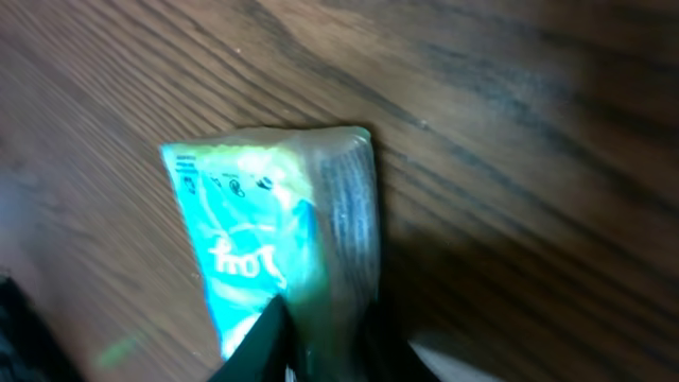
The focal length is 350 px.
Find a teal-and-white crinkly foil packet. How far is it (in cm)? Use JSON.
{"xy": [274, 185], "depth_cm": 6.9}
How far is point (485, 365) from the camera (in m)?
0.08
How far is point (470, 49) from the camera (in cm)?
6.7
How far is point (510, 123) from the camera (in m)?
0.07
